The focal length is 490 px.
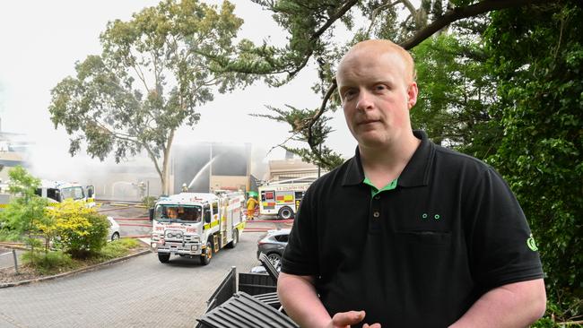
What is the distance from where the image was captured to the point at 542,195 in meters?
4.89

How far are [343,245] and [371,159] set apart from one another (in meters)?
0.25

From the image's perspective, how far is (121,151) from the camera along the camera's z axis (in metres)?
31.5

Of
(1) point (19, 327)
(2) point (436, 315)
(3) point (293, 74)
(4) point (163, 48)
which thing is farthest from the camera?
(4) point (163, 48)

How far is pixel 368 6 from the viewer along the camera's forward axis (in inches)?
355

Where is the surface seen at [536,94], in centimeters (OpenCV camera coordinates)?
(250, -71, 498)

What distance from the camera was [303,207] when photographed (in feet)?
4.76

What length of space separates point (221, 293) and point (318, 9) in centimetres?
365

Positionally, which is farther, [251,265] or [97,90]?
[97,90]

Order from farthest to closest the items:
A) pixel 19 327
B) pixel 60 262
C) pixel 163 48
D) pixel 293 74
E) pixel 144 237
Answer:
pixel 163 48 → pixel 144 237 → pixel 60 262 → pixel 19 327 → pixel 293 74

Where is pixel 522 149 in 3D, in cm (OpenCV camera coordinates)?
(237, -15, 502)

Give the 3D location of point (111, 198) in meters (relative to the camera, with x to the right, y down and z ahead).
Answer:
(-14.65, 2.81, 39.88)

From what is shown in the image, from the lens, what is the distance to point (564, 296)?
4680 millimetres

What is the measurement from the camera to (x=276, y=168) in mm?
37562

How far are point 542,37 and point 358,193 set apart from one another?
5.30 metres

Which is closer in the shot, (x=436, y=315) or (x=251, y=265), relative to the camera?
(x=436, y=315)

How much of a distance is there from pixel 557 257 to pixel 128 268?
1242cm

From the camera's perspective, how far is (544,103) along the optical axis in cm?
498

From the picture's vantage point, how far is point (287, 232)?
44.7ft

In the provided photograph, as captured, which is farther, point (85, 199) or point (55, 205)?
point (85, 199)

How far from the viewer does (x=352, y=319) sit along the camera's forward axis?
1180 millimetres

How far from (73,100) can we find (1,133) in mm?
24633

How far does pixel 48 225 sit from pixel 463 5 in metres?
12.1
